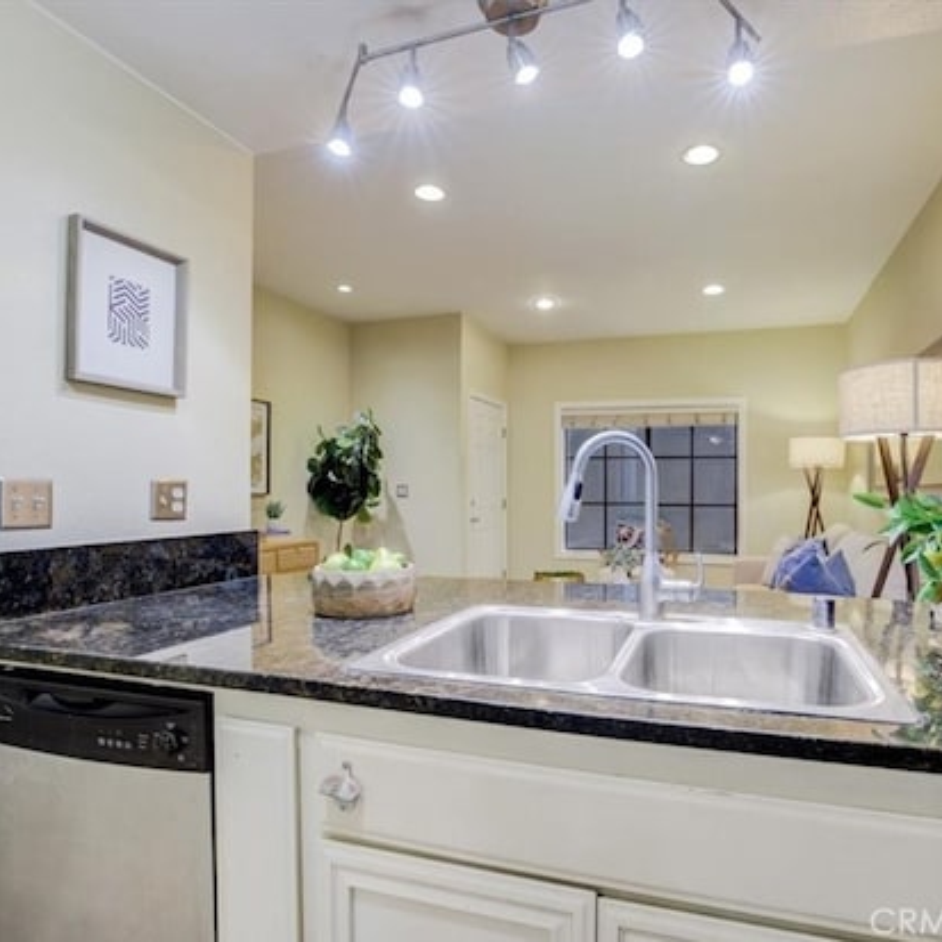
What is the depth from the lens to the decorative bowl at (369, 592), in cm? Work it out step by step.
Edge pixels: (311, 593), (416, 592)
Actual size across the view ~ 23.5 cm
Size in the image = sqrt((416 - 311)**2 + (593 - 592)**2) = 105 px
Focal length ~ 620 px
Depth = focal length * actual size / size in the image = 620 * 23.5 / 105 = 138.8 cm
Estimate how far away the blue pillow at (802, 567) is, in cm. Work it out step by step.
Edge pixels: (770, 586), (824, 541)
Actual size across the view ~ 36.4 cm
Size in the image = sqrt((824 - 770)**2 + (586 - 541)**2) = 70 px
Depth = focal length * actual size / size in the image = 620 * 36.4 / 70 = 322.4 cm
